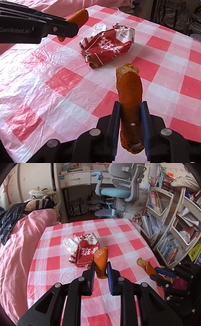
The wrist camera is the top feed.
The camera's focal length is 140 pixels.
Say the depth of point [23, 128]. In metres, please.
~0.192 m

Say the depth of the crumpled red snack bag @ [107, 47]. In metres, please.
~0.300 m

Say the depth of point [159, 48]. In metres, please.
~0.311 m

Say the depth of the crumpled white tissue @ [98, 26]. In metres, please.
~0.371 m

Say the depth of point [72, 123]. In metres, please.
~0.201 m

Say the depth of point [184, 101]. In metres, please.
~0.206 m

